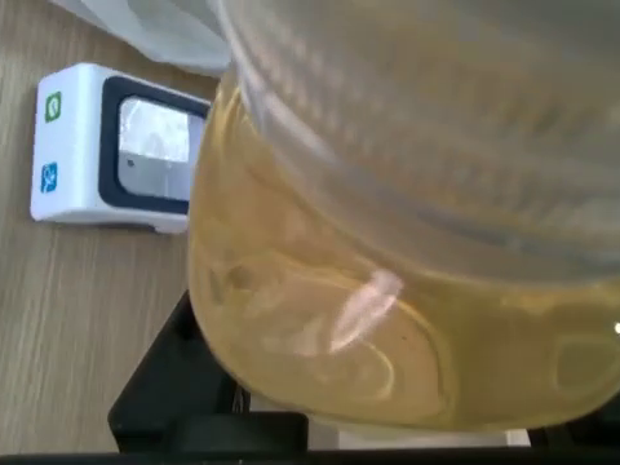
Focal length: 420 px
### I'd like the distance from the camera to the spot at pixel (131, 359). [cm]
Roughly 32.8 cm.

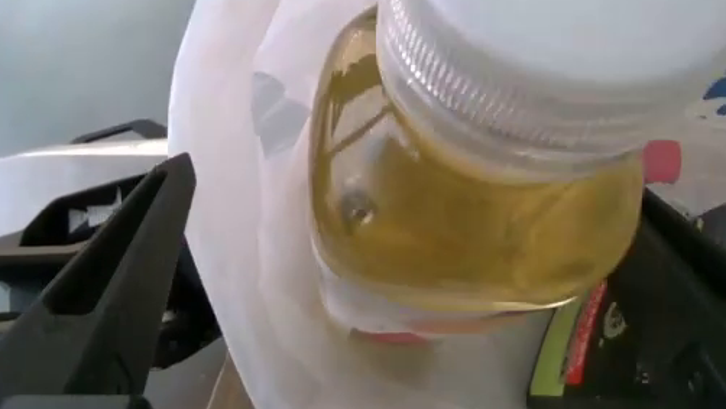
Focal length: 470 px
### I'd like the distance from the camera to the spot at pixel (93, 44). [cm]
Roughly 107.0 cm.

